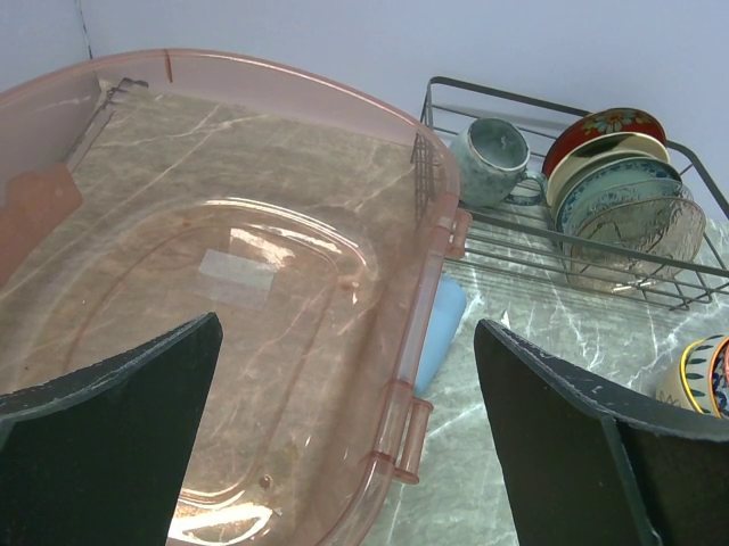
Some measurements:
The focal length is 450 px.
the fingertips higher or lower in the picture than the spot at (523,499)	higher
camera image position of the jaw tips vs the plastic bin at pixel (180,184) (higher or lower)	lower
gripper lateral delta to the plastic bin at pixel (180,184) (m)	0.21 left
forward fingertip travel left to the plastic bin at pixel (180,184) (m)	0.32
